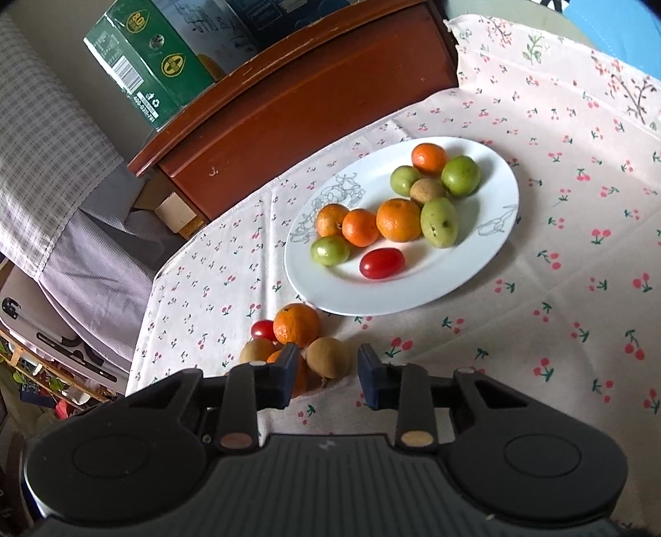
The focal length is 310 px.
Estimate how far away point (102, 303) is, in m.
0.56
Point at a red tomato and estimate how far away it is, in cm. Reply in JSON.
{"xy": [379, 263], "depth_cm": 20.5}
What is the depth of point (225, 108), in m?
0.34
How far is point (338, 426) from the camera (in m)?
0.17
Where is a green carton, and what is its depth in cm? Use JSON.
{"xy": [150, 64], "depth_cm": 26.9}
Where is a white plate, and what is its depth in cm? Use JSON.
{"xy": [432, 273], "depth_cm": 18.9}
